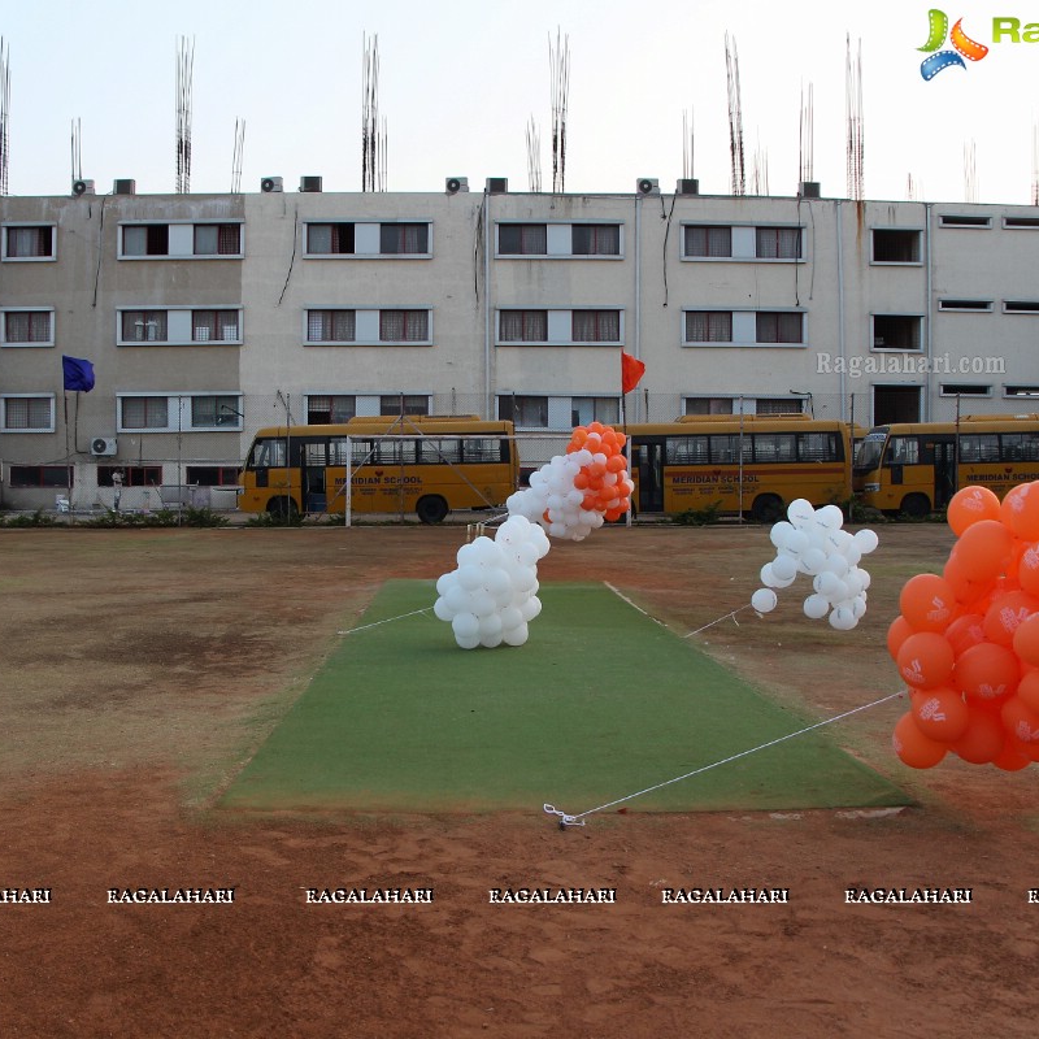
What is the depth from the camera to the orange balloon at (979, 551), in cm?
526.2
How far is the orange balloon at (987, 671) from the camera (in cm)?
512.9
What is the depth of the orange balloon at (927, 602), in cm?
543.8
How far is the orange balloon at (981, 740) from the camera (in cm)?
524.2
